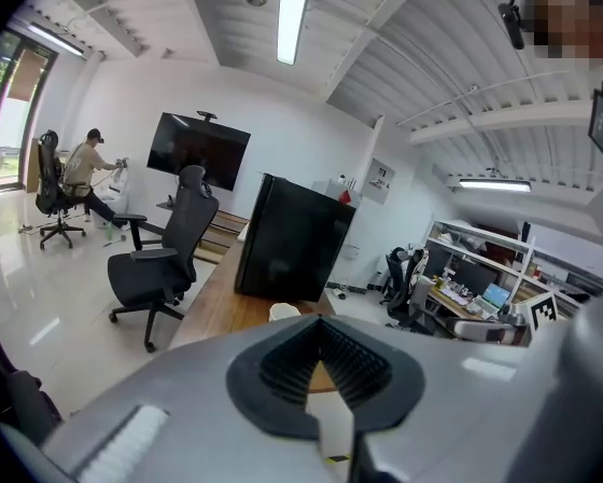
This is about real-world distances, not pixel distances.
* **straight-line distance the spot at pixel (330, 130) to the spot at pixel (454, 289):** 2.94 meters
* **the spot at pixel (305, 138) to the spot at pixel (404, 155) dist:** 1.65 meters
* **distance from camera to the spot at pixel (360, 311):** 2.15 meters
